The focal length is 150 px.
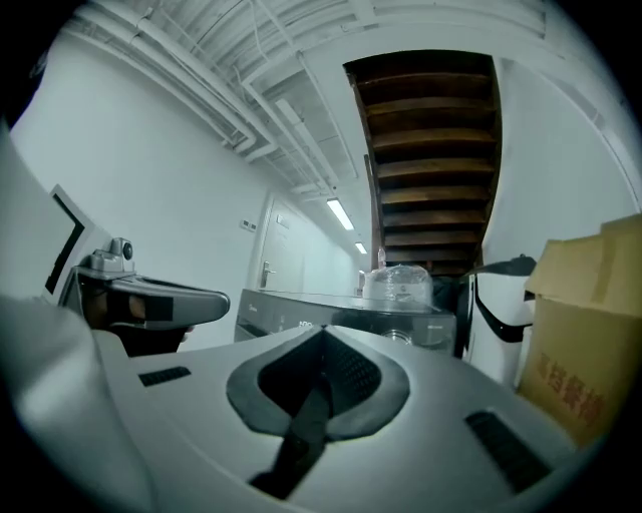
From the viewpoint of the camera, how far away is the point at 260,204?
1750 millimetres

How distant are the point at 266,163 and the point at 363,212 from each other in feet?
6.716

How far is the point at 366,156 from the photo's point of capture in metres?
1.516

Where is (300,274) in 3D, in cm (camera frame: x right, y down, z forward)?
(-35.8, 35.1, 247.4)

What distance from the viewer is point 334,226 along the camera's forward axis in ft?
12.374

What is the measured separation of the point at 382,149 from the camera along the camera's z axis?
1130 mm

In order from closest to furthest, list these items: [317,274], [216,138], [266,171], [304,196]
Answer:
[216,138] → [266,171] → [304,196] → [317,274]

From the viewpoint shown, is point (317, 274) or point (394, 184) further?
point (317, 274)

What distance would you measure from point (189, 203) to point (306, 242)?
187.8 cm

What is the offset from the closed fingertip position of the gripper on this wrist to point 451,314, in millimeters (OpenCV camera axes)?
(227, 51, 93)

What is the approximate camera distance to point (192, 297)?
100 mm

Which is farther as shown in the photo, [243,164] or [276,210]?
[276,210]

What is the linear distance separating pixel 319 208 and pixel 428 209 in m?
2.117

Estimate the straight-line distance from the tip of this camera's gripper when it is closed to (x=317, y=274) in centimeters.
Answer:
289.8

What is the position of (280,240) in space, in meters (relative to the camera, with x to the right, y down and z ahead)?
(-0.583, -0.166, 2.071)

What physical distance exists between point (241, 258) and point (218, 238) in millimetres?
326

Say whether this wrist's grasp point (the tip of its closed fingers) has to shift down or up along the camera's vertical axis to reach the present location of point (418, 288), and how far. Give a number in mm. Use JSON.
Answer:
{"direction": "down", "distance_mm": 192}

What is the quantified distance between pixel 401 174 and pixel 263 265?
1.780 meters

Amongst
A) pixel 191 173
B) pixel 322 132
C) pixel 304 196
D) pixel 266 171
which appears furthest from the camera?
pixel 304 196

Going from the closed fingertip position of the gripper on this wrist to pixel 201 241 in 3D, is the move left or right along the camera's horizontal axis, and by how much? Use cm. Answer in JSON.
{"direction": "left", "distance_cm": 105.1}

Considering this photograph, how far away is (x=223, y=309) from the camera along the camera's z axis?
0.126 m

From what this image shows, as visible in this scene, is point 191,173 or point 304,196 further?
point 304,196

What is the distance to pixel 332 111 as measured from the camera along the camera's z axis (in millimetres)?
1061

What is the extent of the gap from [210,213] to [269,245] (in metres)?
0.827

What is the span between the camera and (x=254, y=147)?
146.0 cm

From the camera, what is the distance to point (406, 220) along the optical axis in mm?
1494

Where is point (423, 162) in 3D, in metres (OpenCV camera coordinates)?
(0.922, -0.818, 1.103)
